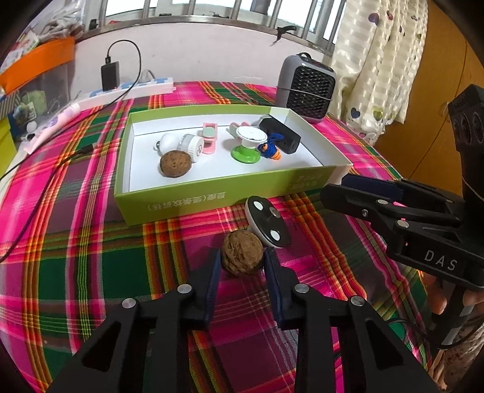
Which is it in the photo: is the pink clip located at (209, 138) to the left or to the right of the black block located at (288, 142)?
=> Left
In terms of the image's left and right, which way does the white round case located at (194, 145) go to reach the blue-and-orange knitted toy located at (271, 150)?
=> Right
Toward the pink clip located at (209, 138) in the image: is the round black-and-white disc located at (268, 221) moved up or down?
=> Up
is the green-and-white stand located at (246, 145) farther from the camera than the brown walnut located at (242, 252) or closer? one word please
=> Farther
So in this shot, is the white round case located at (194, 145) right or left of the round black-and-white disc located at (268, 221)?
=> Left
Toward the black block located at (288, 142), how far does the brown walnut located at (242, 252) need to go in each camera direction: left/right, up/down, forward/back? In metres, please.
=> Right by 0.059 m, up by 0.107 m and forward by 0.112 m
